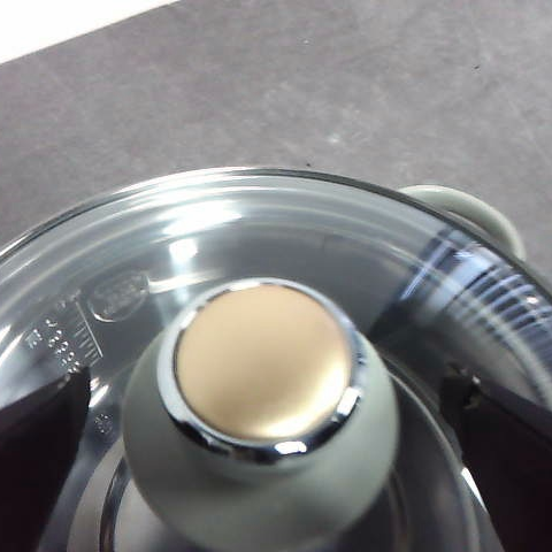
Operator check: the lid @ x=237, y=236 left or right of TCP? left
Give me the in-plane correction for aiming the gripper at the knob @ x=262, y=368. left by 0.1 cm and up by 1.1 cm
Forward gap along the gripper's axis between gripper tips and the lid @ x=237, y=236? approx. 11.0 cm
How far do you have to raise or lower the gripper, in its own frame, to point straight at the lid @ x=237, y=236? up by 0.7 cm
